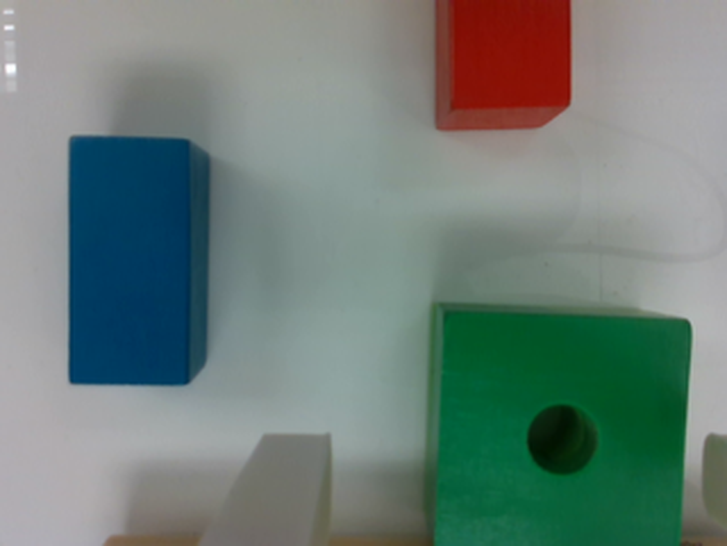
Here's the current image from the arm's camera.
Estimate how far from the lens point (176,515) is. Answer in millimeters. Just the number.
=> 193
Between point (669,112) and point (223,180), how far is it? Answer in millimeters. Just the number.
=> 122
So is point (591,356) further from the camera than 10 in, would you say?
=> No.
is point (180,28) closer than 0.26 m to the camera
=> Yes.
